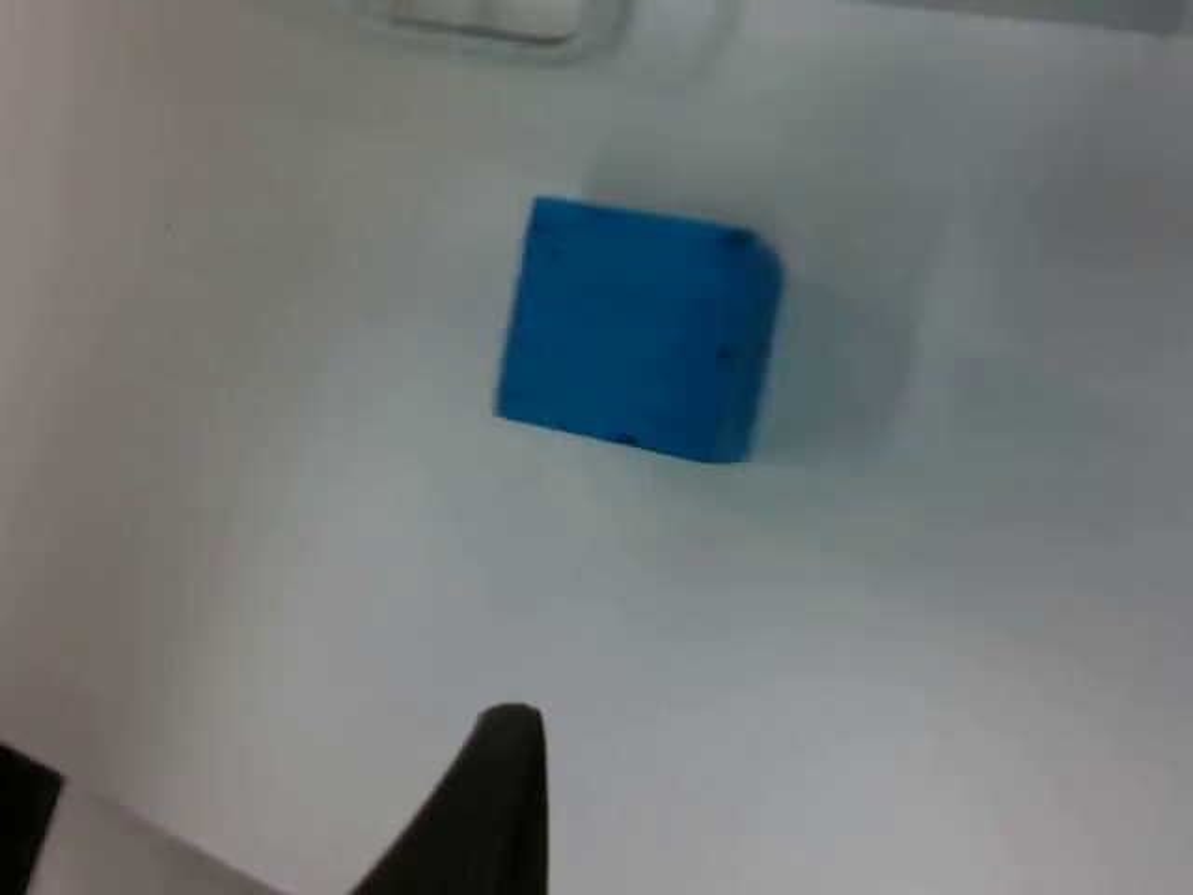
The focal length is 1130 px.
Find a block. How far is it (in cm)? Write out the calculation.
Pixel: (636, 330)
Edges: (620, 443), (662, 216)
Size in pixels = √((662 - 620)² + (443 - 216)²) = 231 px
Real size ≈ 4.9 cm
Depth = focal length · real size / size in pixels = 1130 · 4.9 / 231 = 24.0 cm
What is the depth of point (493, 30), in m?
0.299
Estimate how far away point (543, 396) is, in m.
0.250
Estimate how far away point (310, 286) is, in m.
0.313
